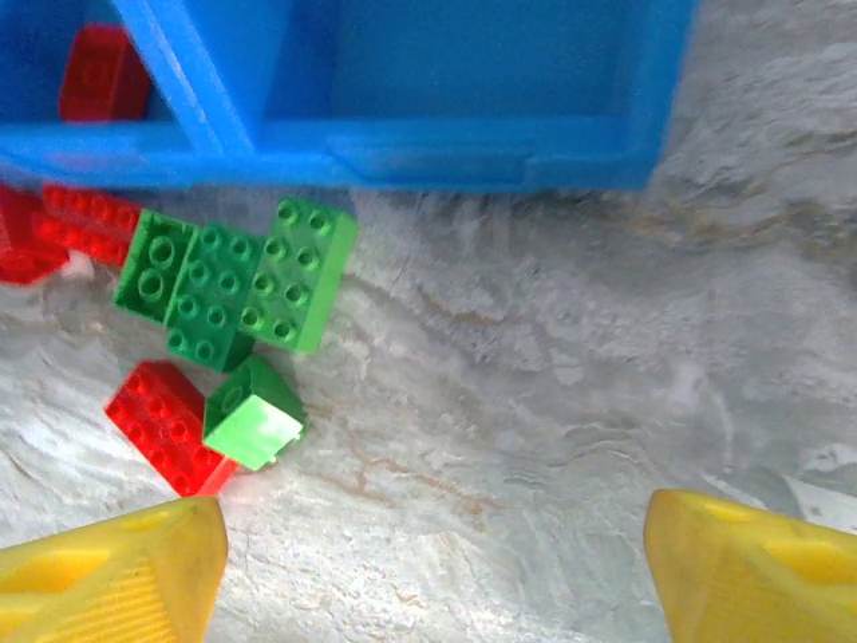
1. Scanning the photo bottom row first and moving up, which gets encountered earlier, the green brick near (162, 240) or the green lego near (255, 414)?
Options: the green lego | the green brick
the green lego
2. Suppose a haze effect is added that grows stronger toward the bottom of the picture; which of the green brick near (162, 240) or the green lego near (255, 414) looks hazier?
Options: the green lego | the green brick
the green lego
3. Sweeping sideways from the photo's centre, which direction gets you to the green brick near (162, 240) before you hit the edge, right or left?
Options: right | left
left
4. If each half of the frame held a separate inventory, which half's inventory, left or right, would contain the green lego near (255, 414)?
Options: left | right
left
